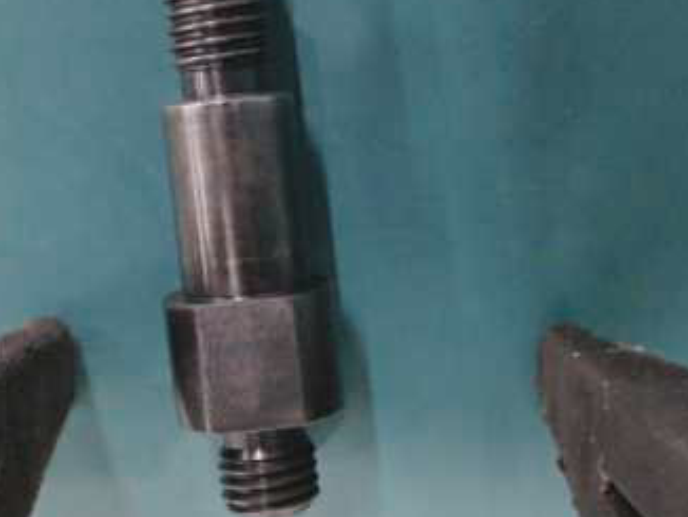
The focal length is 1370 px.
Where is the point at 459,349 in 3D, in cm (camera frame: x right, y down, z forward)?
(1.4, 1.1, 16.7)

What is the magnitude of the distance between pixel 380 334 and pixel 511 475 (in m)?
0.025

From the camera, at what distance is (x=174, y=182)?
150mm

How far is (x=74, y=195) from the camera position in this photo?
0.525 ft

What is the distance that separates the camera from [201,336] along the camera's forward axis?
0.147 m

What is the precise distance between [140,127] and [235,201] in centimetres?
2.0

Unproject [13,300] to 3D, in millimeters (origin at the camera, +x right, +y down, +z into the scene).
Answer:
(-39, 5, 162)

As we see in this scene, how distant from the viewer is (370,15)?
0.521ft

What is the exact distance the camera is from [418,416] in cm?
16.8

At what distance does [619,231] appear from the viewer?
0.545ft

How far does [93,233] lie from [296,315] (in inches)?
1.15

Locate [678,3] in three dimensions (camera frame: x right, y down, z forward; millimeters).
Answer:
(39, -29, 161)

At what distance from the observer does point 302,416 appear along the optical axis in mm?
150

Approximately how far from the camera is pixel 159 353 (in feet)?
0.536

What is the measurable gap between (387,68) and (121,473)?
0.058 meters

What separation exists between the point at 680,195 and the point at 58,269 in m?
0.075

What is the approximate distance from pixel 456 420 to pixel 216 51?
5.5 centimetres

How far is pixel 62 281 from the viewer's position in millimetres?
162
